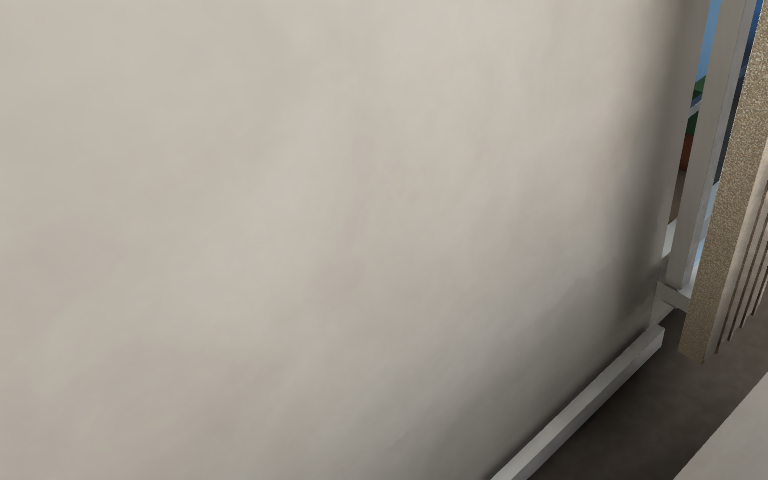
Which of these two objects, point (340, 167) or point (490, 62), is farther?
point (490, 62)

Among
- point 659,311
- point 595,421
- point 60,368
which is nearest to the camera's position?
point 60,368

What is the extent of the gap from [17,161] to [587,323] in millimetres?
1540

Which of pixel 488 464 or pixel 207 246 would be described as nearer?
pixel 207 246

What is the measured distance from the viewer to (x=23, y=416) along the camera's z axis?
0.83 meters

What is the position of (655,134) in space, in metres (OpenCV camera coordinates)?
(0.640, -0.249, 1.616)

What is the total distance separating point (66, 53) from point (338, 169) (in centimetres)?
40.7

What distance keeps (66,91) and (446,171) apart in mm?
631

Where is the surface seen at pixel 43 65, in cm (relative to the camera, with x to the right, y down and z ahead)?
(-32.8, -16.8, 66.1)

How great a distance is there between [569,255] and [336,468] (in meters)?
0.72

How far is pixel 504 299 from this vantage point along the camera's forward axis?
1.50 meters

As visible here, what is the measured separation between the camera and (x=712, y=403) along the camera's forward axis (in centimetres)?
205.3

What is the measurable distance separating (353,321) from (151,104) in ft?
1.81

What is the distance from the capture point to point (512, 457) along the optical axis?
197.2cm

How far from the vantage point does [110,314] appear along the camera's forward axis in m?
0.84

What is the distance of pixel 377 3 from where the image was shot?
894mm

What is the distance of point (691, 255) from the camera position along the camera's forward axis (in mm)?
1862

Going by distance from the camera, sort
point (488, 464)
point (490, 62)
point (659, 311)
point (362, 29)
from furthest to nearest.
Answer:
point (659, 311) → point (488, 464) → point (490, 62) → point (362, 29)

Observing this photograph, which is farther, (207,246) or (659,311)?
(659,311)

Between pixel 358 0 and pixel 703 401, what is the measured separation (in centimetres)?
174.0

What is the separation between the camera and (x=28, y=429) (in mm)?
841

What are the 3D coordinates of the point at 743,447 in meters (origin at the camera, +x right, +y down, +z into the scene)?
(0.616, 0.355, 1.174)

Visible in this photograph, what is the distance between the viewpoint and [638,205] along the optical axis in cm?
174.0
